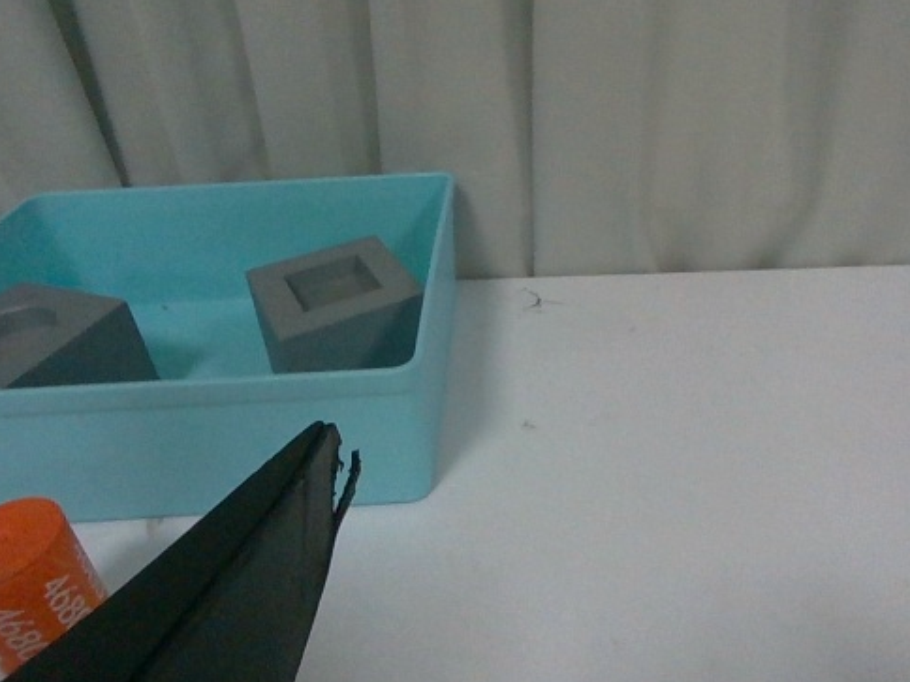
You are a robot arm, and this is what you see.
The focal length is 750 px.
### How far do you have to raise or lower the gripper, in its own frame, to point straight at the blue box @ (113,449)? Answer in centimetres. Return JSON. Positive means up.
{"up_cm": -21.1}

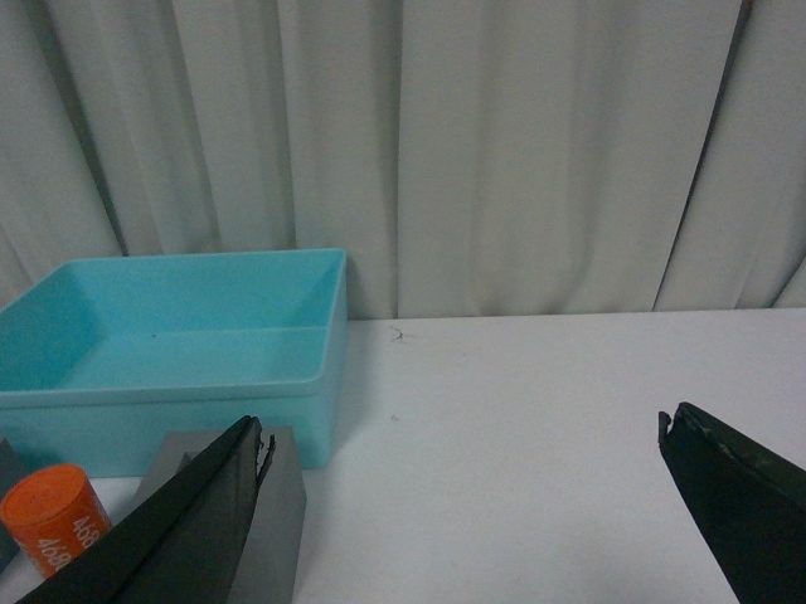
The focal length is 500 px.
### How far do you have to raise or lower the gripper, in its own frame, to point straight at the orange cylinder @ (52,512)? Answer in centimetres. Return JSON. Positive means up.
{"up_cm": -18.8}

